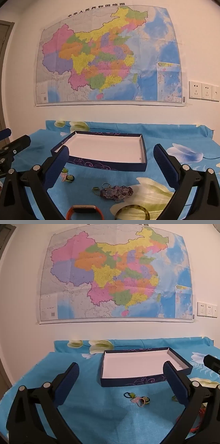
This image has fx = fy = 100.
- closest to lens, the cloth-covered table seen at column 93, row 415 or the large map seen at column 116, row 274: the cloth-covered table
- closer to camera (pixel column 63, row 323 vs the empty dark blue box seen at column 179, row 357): the empty dark blue box seen at column 179, row 357
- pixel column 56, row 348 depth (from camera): 52.1 centimeters
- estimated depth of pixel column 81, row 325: 51.3 centimeters
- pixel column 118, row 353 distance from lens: 42.9 centimeters
